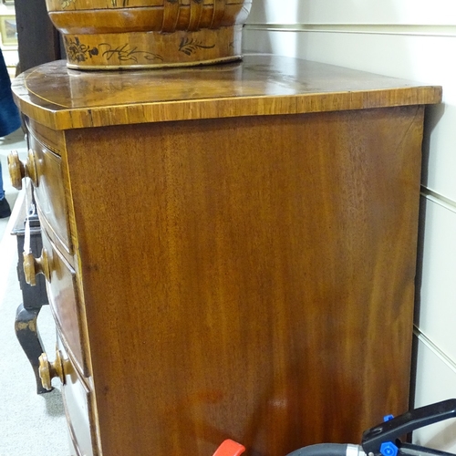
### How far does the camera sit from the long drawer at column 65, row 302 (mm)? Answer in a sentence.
The image puts the long drawer at column 65, row 302 at a depth of 1054 millimetres.

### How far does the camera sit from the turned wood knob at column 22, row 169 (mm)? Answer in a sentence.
The image puts the turned wood knob at column 22, row 169 at a depth of 1131 millimetres.

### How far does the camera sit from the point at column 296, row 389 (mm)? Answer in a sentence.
The image puts the point at column 296, row 389 at a depth of 1045 millimetres.

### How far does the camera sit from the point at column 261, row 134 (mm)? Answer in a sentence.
The image puts the point at column 261, row 134 at a depth of 941 millimetres.

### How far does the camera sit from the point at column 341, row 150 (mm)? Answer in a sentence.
The image puts the point at column 341, row 150 at a depth of 975 millimetres.

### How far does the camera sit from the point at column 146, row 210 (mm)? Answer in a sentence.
The image puts the point at column 146, row 210 at a depth of 923 millimetres.

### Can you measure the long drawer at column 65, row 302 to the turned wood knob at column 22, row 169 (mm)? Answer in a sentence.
The straight-line distance between the long drawer at column 65, row 302 and the turned wood knob at column 22, row 169 is 201 millimetres.

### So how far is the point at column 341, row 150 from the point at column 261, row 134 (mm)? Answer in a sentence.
The distance separating the point at column 341, row 150 and the point at column 261, row 134 is roughly 101 millimetres.

